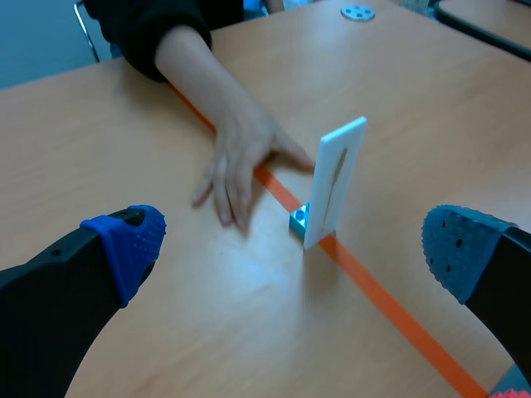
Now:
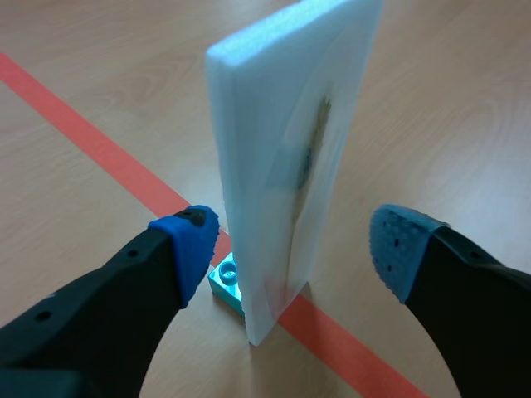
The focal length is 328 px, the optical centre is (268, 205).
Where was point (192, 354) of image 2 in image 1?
[277, 247]
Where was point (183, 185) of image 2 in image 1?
[280, 175]
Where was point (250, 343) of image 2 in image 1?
[303, 248]
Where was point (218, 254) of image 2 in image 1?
[294, 210]
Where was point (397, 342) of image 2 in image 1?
[373, 264]
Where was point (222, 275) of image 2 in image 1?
[297, 215]
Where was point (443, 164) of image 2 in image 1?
[425, 189]
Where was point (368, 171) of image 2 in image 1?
[380, 186]
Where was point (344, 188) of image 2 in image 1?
[364, 192]
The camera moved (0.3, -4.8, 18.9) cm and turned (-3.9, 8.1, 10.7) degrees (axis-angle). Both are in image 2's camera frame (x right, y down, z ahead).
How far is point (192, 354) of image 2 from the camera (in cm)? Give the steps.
Same point in image 1: (277, 247)
Lens distortion: small
Corrected for the turn = (277, 247) rotated by (3.9, -8.1, -10.7) degrees = (236, 227)
Disparity in y = 227 - 354 = -127 px
Pixels from centre = 227 - 205 = 22 px
Depth = (focal length * move down - pixels from centre * move ahead) / disparity = (328 * (-4.8) - 22 * 18.9) / (-127) = (-1574.4 - 415.8) / (-127) = -1990.2 / (-127) = 15.7 cm
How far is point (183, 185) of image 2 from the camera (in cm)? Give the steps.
Same point in image 1: (280, 175)
Lens distortion: small
Corrected for the turn = (280, 175) rotated by (3.9, -8.1, -10.7) degrees = (226, 155)
Disparity in x = 226 - 183 = 43 px
Pixels from centre = 226 - 268 = -42 px
Depth = (focal length * move right - pixels from centre * move ahead) / disparity = (328 * 0.3 - (-42) * 18.9) / 43 = (98.4 - (-793.8)) / 43 = 892.2 / 43 = 20.7 cm
